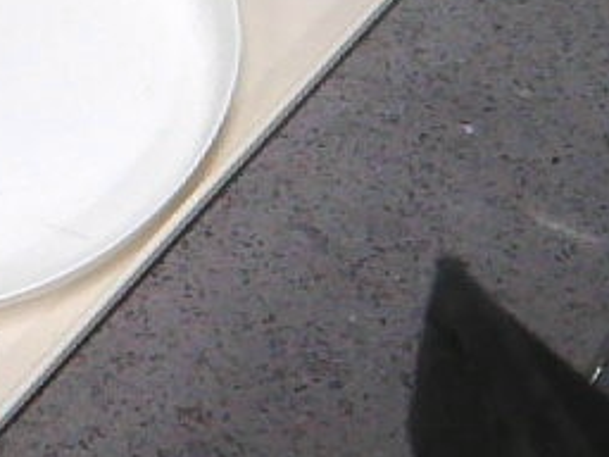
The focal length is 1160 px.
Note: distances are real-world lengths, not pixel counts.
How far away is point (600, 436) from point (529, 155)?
27.8 centimetres

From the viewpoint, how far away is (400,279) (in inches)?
13.56

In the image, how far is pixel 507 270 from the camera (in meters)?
0.345

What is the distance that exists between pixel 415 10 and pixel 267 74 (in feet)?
0.184

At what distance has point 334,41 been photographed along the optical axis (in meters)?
0.385

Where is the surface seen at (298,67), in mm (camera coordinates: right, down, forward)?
(-2, -52, 380)

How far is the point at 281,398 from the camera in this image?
0.327 meters

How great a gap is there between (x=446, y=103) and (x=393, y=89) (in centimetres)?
1.7

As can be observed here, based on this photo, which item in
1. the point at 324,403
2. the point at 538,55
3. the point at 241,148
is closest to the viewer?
the point at 324,403

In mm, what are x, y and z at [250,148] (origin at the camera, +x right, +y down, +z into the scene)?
(-16, -24, 360)

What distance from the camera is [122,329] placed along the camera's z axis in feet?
1.107

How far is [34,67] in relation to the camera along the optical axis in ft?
1.241

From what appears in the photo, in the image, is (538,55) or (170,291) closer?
(170,291)

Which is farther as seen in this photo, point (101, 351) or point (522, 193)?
point (522, 193)

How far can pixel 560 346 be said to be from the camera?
0.334 m

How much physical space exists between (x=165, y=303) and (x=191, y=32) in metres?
0.094

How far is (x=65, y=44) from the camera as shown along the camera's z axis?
0.383 metres

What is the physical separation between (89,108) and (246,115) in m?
0.051

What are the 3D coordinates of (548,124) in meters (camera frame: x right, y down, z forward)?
(0.075, -0.032, 0.370)

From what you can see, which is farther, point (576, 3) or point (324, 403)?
point (576, 3)

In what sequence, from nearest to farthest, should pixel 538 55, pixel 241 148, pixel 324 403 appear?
pixel 324 403
pixel 241 148
pixel 538 55

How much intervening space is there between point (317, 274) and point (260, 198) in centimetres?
3.1

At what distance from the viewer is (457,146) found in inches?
14.42
